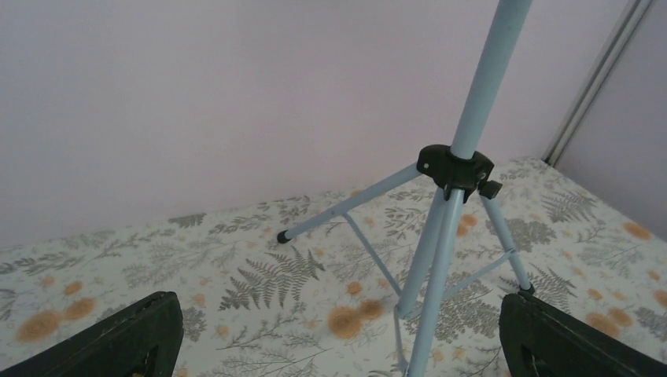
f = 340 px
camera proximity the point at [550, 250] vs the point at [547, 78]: point at [550, 250]
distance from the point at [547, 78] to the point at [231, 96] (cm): 62.9
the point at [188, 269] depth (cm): 48.4
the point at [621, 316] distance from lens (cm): 48.8
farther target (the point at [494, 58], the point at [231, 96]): point at [231, 96]
